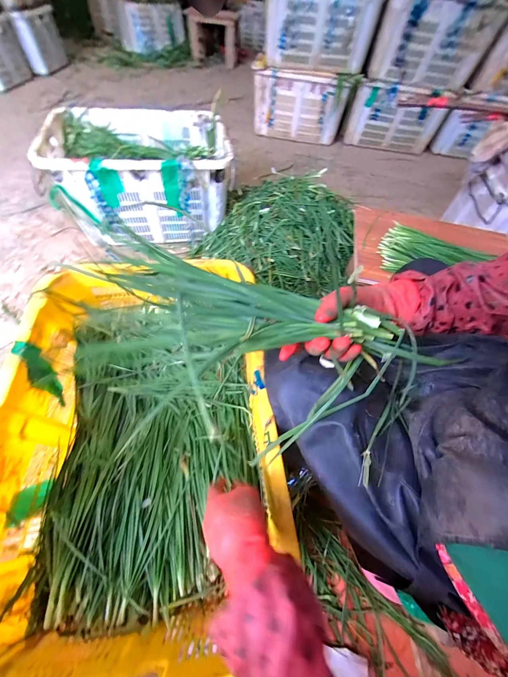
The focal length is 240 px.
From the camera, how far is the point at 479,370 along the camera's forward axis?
0.418 m

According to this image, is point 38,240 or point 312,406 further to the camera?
point 38,240

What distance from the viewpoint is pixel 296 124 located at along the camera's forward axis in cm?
168.8

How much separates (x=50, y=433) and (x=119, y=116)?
4.002 ft

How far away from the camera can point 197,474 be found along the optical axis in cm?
50.8

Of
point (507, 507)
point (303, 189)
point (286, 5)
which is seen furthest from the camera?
point (286, 5)

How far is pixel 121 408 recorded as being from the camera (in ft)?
1.910

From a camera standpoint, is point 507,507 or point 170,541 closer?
point 507,507

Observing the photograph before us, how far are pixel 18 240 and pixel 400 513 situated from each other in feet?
5.118

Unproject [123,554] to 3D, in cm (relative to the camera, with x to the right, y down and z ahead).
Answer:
(-23.0, 38.1, 43.1)

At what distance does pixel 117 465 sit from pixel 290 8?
1.983 metres

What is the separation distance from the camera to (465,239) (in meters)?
0.900

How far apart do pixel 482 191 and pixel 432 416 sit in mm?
1214

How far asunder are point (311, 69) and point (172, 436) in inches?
81.82

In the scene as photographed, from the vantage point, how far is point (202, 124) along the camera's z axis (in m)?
1.069

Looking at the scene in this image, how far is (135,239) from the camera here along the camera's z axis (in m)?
1.067

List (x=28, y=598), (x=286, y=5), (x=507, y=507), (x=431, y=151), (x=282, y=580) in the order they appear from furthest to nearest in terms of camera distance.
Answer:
(x=431, y=151) → (x=286, y=5) → (x=28, y=598) → (x=282, y=580) → (x=507, y=507)

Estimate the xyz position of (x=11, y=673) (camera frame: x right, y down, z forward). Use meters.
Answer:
(-0.325, 0.449, 0.327)

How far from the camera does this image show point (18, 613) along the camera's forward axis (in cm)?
38.8

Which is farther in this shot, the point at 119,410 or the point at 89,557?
the point at 119,410

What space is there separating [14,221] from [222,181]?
0.988 metres

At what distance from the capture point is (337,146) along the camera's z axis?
1.813 meters

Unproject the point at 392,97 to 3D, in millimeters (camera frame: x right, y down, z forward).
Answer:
(912, -1594, 1613)
